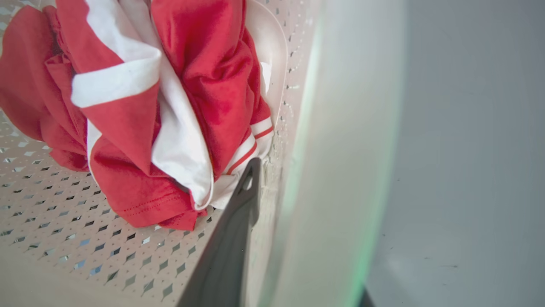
distant one of the surface at [131, 200], the surface at [463, 32] = The surface at [463, 32].
sensor-to-surface at [487, 53] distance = 32.3 cm.
the surface at [463, 32] distance from the surface at [126, 187] = 49.9 cm.
the surface at [142, 182] camera depth = 15.9 cm.
